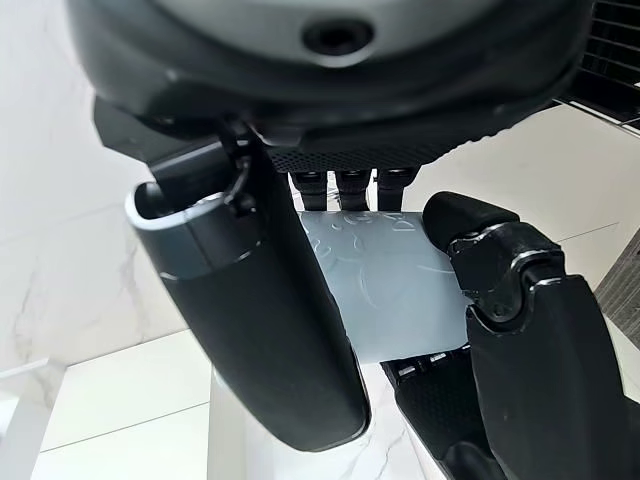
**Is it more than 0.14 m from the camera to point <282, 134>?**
No

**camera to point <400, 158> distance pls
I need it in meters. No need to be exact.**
About 0.08 m

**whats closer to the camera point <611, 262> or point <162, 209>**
Point <162, 209>

